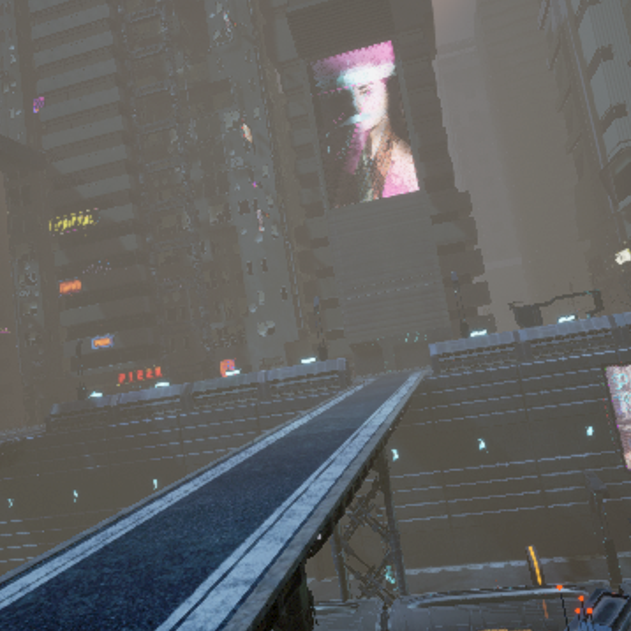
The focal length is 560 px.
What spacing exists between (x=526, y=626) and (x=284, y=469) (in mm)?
11921

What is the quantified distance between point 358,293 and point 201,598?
4375cm

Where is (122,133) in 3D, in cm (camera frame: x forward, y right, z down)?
(5523, -1901, -1819)

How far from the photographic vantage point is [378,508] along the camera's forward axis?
33401 mm

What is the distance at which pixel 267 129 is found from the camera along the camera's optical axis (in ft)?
178

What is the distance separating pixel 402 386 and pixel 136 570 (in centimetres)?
2470

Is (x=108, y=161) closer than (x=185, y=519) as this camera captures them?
No

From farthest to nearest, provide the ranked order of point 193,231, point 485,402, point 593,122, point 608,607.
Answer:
point 593,122 → point 193,231 → point 485,402 → point 608,607

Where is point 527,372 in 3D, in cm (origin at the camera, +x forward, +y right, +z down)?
(3608, 1366, 356)

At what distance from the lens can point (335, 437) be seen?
17659 mm

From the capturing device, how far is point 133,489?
1688 inches

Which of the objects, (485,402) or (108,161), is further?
(108,161)

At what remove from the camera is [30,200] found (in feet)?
192

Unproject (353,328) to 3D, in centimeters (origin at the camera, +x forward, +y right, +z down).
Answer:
(5021, 343, 101)

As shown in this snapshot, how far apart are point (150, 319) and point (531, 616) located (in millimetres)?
40204

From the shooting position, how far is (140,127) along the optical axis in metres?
55.5

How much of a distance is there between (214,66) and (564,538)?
50944 mm

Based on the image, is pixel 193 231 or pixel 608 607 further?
pixel 193 231

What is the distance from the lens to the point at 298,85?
5509cm

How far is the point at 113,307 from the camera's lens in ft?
178

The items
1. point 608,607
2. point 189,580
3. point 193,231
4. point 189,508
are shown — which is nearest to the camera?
point 189,580

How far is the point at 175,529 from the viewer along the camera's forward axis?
34.0 feet

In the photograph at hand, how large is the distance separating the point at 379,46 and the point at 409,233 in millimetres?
30904
